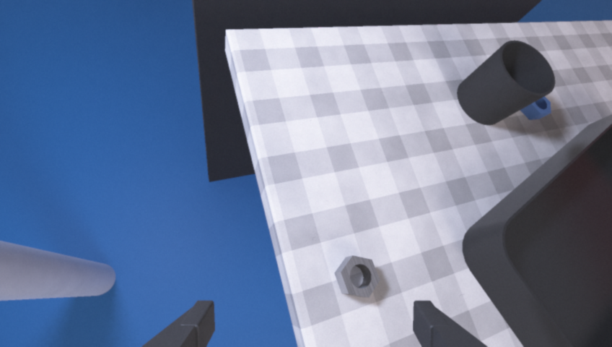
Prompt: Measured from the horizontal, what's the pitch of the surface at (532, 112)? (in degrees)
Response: 89 deg

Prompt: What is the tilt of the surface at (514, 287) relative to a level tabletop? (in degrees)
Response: 90 deg

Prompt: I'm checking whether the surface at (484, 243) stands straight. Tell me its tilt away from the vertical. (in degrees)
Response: 0 deg

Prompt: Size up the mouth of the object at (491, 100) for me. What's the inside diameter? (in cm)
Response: 5.4 cm

